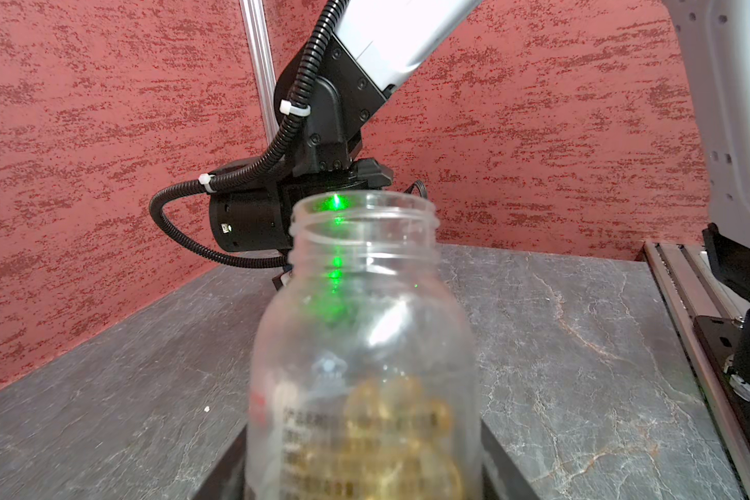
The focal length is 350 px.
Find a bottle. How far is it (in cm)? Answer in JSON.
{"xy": [364, 451], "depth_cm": 5.7}
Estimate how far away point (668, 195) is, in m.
0.53
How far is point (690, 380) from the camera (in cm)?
32.3
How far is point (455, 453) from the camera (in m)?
0.06
